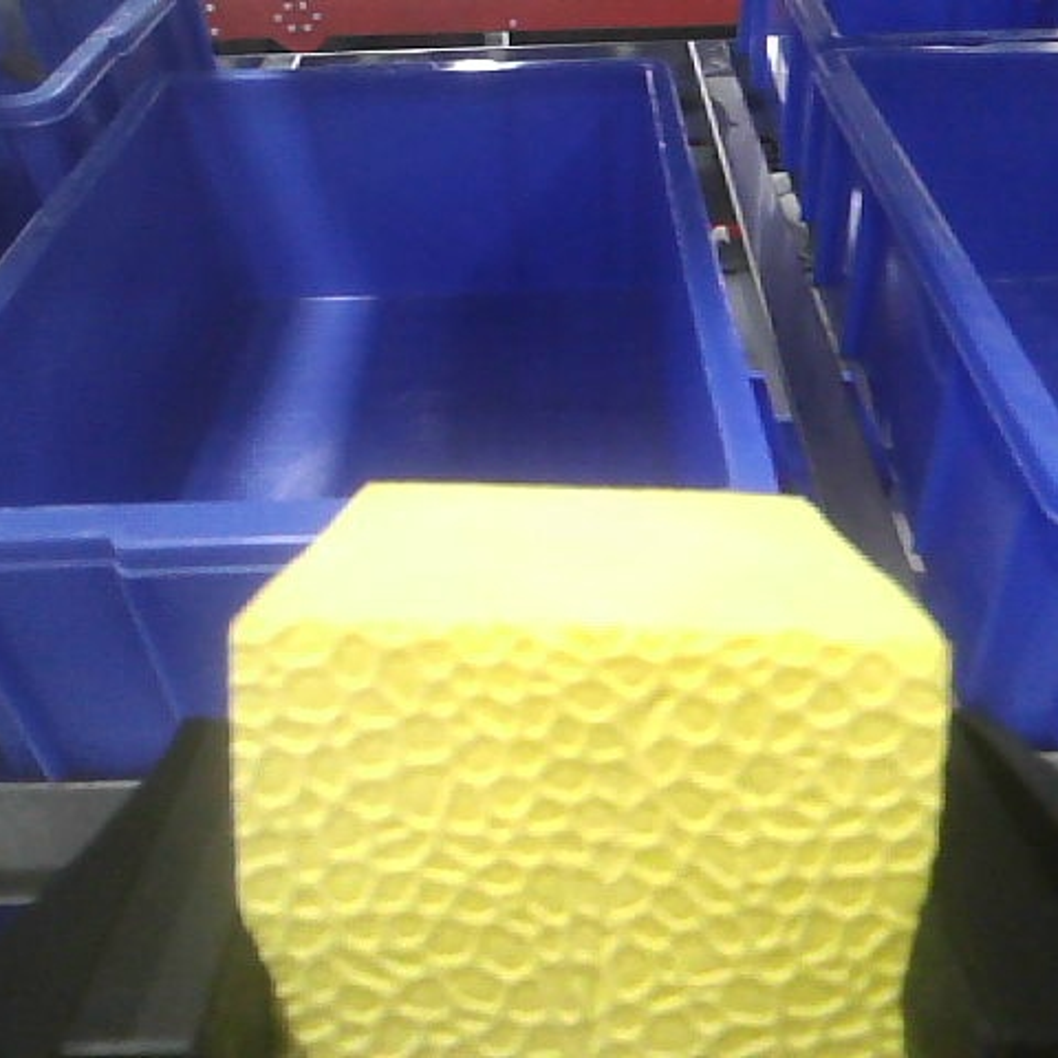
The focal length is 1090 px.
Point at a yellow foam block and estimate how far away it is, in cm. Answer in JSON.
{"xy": [587, 759], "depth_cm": 8.1}
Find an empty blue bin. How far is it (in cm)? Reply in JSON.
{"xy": [384, 373], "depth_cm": 76.1}
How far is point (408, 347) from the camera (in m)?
0.789
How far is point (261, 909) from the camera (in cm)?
8.5
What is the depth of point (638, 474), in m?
0.675
